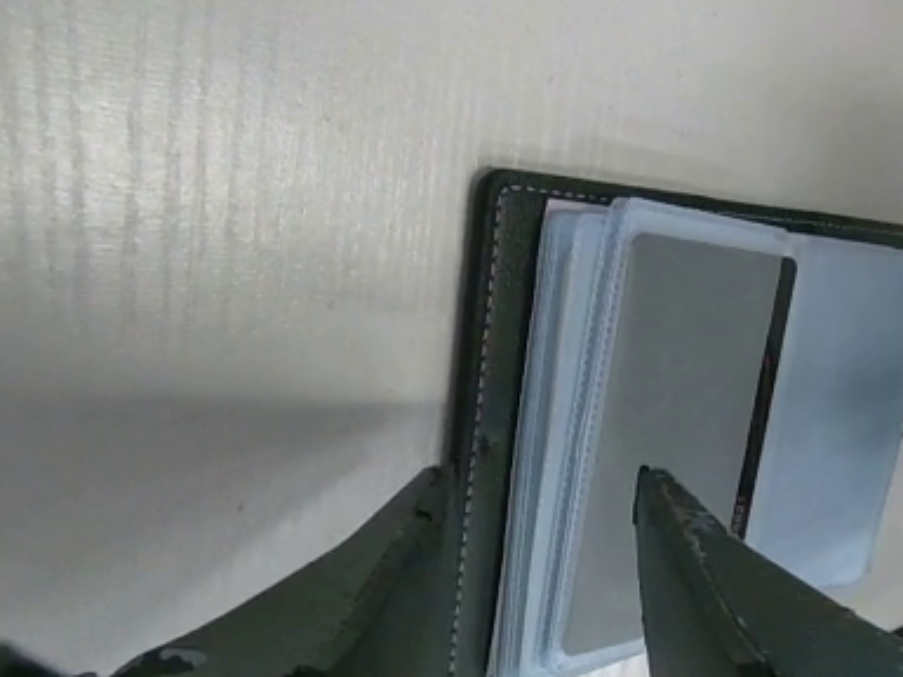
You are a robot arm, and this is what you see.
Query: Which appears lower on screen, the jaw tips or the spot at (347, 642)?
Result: the spot at (347, 642)
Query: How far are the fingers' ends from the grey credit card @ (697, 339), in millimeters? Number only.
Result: 51
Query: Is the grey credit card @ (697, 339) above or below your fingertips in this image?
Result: above
